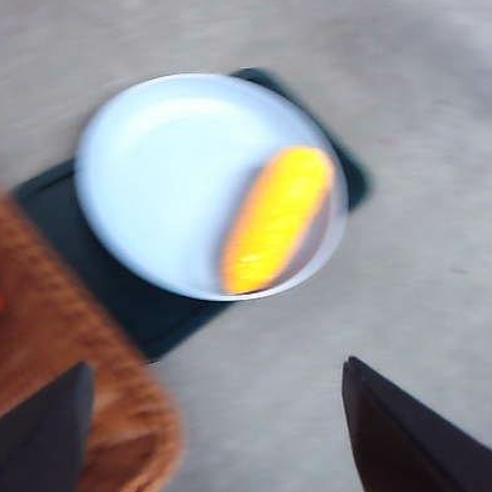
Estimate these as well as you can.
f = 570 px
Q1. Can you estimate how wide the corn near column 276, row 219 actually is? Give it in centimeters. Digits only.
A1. 5.8

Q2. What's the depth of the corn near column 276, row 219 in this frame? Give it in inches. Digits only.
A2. 16.6

